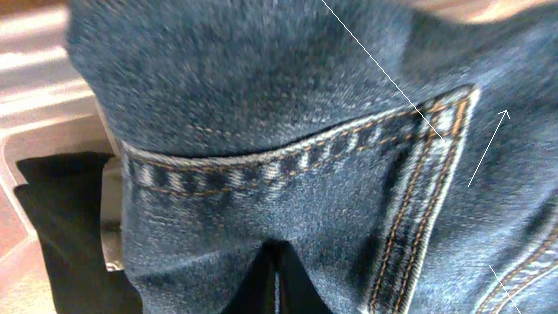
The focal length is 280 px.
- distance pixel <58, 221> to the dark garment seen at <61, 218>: 2 millimeters.
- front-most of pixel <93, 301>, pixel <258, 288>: Pixel <258, 288>.
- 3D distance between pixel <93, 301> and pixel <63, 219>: 49 millimeters.
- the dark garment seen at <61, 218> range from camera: 144 millimeters.
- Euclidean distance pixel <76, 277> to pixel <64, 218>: 34 millimeters.
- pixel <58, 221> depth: 144 millimeters.
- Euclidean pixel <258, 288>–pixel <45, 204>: 140 millimeters.
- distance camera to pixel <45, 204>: 144 millimeters.
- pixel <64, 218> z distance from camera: 144 millimeters.
